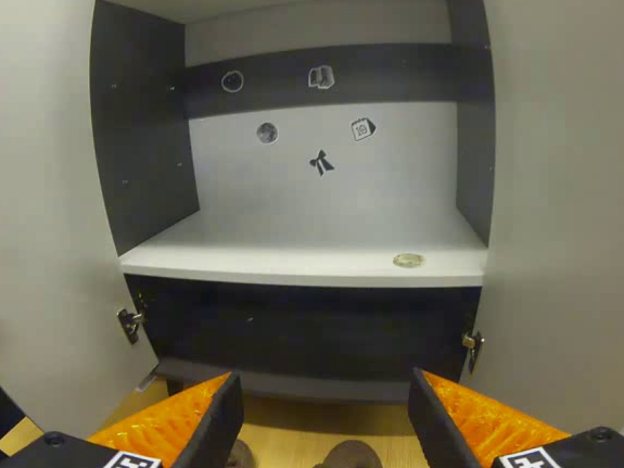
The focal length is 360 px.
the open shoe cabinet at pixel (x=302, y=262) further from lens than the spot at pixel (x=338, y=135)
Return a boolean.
False
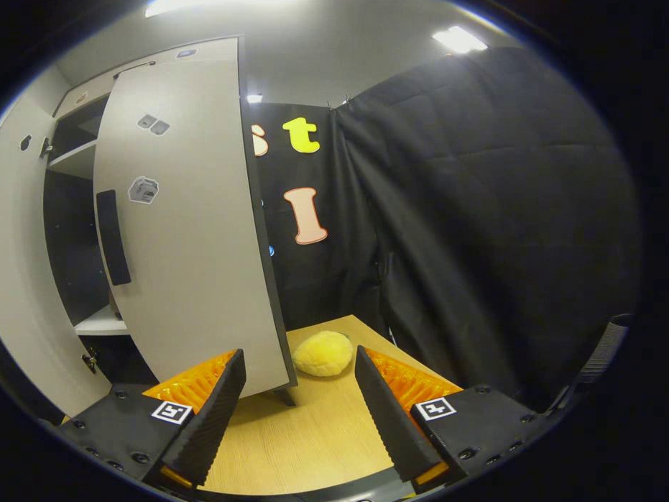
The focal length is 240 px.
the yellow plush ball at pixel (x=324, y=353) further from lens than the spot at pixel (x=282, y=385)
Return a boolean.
True
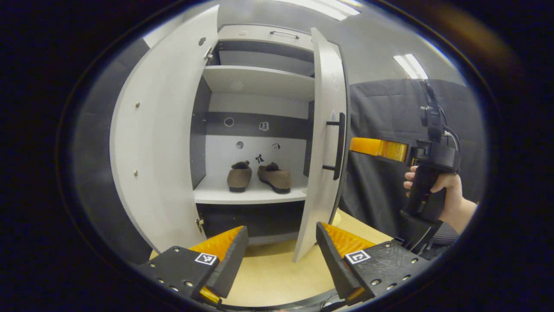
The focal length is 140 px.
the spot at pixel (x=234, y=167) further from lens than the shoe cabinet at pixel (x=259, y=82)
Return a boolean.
True
